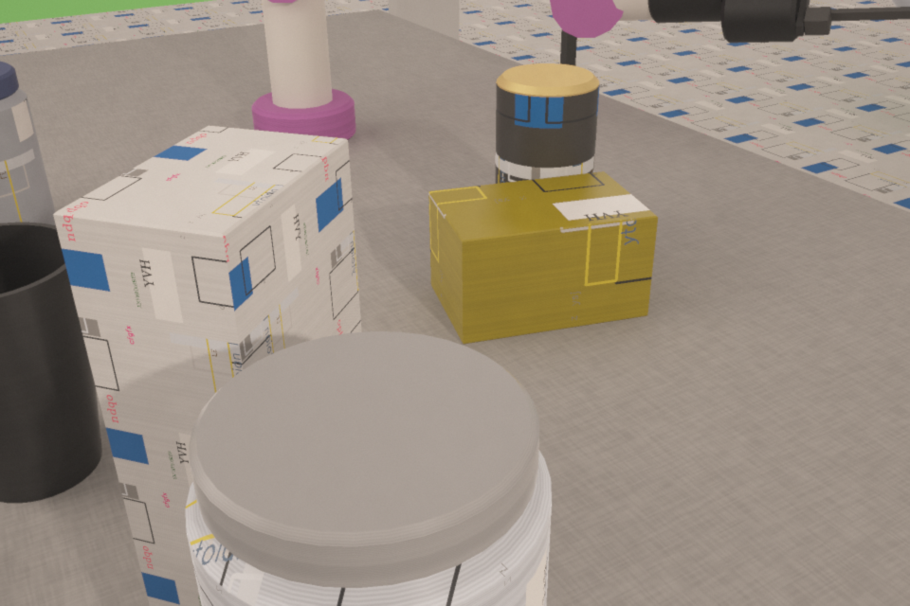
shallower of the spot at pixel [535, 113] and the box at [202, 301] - The box at [202, 301].
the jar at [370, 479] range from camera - 188 millimeters.
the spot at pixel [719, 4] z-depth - 810 millimeters.
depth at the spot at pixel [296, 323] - 310 millimeters.
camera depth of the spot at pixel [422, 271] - 607 millimeters.
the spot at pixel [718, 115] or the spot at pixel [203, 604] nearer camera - The spot at pixel [203, 604].
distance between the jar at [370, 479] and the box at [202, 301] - 108 millimeters.
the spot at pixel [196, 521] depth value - 203 millimeters.
